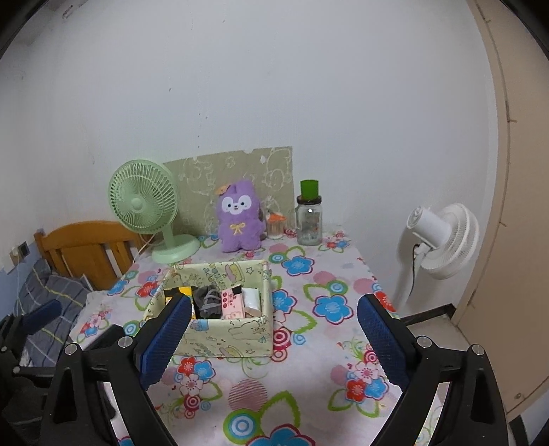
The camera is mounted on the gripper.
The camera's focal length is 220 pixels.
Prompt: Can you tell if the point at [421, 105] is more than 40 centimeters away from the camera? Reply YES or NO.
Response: YES

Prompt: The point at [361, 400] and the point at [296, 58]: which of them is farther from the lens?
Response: The point at [296, 58] is the farther one.

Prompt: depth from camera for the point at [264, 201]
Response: 73.3 centimeters from the camera.

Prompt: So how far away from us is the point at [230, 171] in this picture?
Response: The depth is 69.3 centimeters.

